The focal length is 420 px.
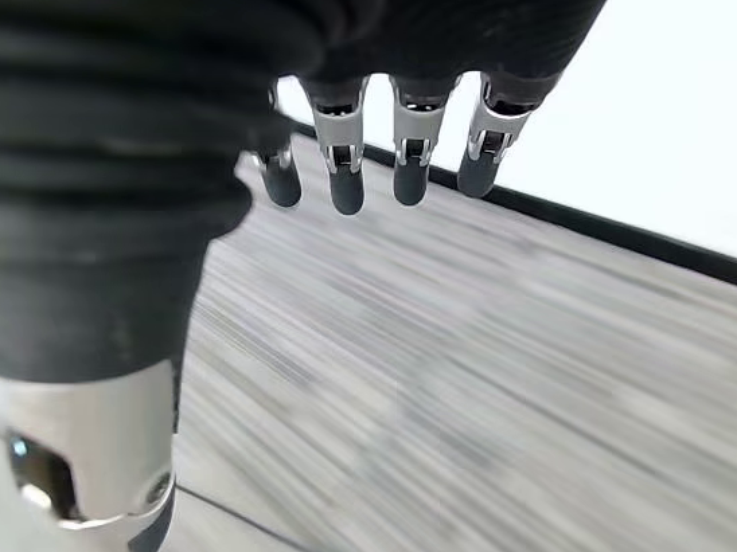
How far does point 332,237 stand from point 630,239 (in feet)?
1.825

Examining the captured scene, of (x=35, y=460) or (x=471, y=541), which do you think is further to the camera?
(x=471, y=541)

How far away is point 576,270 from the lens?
78.6 centimetres

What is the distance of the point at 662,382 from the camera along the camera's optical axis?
25.91 inches

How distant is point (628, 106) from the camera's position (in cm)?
59.0

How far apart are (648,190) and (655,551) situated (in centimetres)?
49.0

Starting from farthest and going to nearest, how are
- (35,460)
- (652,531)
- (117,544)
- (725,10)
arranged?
1. (652,531)
2. (725,10)
3. (117,544)
4. (35,460)

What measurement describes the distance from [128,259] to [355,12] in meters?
0.043

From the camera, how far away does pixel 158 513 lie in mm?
99

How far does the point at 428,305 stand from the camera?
810mm

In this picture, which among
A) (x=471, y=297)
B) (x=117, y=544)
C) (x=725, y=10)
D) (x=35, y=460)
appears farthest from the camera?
(x=471, y=297)

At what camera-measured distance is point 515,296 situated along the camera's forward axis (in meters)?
0.782

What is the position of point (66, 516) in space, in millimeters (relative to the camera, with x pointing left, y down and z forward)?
(66, 53, 85)

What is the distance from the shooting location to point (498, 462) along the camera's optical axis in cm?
63.8

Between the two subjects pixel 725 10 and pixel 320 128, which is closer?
pixel 320 128

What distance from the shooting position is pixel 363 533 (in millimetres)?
618

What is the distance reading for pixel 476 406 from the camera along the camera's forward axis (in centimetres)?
68.8

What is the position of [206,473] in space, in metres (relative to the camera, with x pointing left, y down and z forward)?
(0.287, 0.351, 0.716)

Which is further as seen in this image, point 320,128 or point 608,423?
point 608,423

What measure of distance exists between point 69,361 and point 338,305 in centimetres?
79.0

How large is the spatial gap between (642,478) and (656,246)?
365 mm

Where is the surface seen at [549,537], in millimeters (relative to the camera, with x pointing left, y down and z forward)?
(-241, 353, 576)
